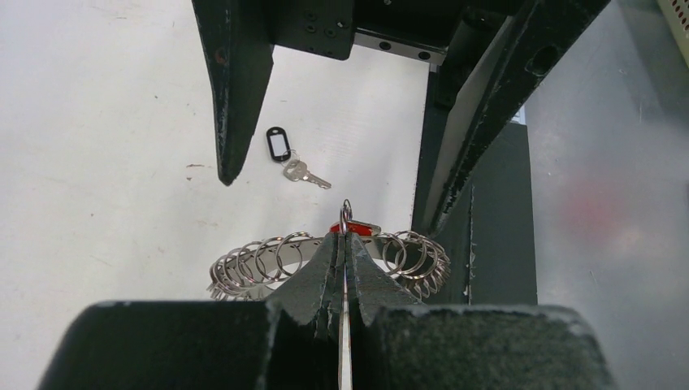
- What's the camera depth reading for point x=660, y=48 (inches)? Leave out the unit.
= 21.1
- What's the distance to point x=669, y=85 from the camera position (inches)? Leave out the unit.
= 19.7
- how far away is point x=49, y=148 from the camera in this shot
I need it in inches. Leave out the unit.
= 13.8
